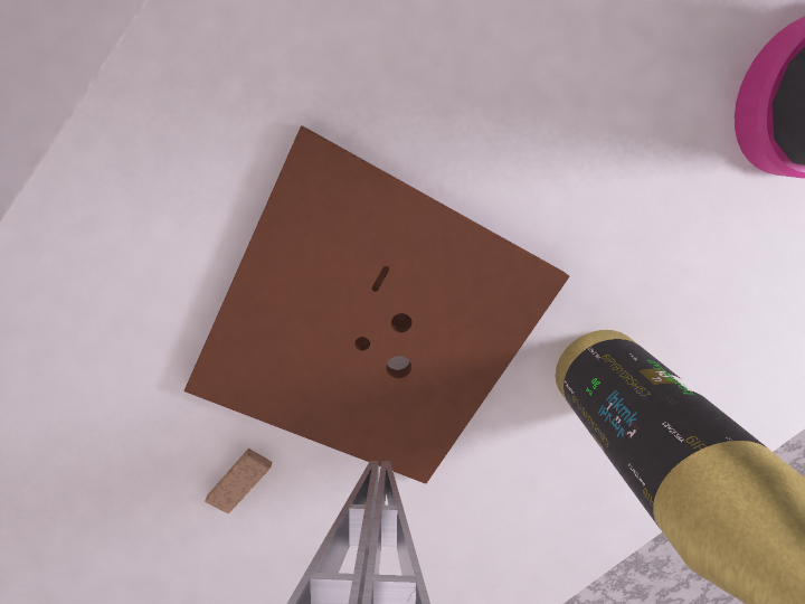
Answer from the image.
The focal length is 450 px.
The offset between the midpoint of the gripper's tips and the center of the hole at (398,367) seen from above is 39 mm.
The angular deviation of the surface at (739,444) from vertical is 1 deg.
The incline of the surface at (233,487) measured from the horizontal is 0 deg.
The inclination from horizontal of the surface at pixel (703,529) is 65 deg.
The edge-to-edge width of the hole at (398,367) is 17 mm.
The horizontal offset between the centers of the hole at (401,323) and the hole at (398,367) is 32 mm.
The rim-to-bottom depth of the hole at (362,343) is 6 mm.
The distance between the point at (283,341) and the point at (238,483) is 124 mm.
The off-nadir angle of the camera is 22 deg.
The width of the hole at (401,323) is 14 mm.
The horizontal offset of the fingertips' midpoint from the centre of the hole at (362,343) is 19 mm.
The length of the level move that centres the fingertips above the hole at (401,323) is 18 mm.
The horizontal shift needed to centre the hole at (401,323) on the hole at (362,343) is 29 mm.
